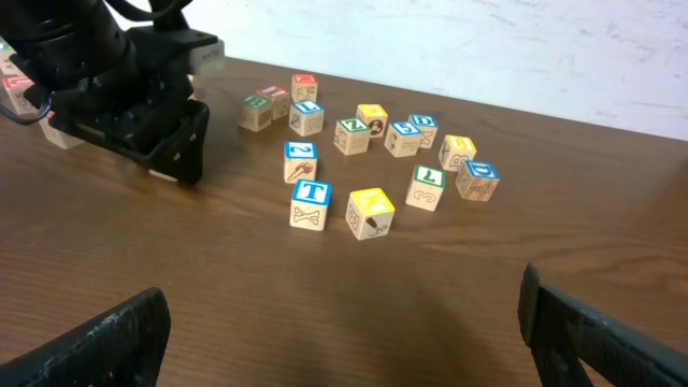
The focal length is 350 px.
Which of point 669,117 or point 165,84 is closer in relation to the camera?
point 165,84

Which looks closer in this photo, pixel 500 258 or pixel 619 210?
pixel 500 258

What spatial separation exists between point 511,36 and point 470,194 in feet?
0.966

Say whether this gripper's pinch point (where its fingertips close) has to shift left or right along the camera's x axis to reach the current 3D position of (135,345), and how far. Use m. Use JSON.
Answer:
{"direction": "left", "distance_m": 0.045}

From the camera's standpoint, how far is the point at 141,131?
230 millimetres

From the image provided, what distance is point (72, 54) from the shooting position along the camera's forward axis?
19.9 cm

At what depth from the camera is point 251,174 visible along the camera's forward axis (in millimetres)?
343

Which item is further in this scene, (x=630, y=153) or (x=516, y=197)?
(x=630, y=153)

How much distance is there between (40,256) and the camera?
0.795ft

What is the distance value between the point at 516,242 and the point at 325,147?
220mm

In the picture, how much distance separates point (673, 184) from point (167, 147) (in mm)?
586

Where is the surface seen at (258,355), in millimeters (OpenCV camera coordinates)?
(-50, 100, 211)

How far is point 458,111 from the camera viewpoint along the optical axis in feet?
1.737

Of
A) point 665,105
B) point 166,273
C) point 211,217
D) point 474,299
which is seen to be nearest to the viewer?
point 166,273

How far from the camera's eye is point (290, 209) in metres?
0.286

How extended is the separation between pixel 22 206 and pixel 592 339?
366 millimetres

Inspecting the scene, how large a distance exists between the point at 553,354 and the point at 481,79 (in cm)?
54.1

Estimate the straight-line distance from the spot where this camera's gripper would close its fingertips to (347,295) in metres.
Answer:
0.164

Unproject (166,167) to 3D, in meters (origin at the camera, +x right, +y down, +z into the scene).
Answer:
(-0.133, -0.019, 0.264)

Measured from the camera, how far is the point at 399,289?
0.263m

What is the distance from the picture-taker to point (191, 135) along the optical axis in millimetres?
276

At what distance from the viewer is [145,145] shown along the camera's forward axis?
237 mm

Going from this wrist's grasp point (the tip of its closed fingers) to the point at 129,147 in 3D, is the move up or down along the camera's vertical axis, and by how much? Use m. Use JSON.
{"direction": "up", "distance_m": 0.064}

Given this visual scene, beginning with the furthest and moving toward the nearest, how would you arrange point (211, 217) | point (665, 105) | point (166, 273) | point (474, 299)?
point (665, 105) → point (211, 217) → point (474, 299) → point (166, 273)

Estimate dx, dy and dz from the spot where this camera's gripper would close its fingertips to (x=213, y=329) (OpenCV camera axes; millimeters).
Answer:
(-80, 52, 125)

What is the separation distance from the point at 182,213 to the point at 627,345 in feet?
0.968

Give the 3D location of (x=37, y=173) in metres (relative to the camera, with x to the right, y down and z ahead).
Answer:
(-0.268, -0.016, 0.305)
